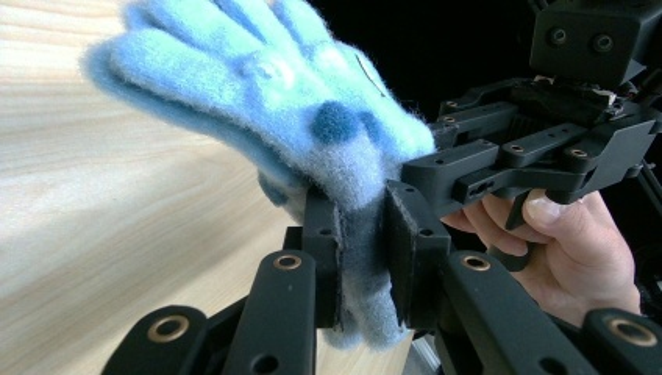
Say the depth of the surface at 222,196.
24.4 centimeters
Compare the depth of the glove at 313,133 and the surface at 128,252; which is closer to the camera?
The glove at 313,133
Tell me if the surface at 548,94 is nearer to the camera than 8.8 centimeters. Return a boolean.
False
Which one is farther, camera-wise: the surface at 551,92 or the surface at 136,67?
The surface at 551,92
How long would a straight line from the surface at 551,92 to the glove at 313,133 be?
13.6 centimeters
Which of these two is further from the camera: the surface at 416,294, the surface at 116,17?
The surface at 116,17
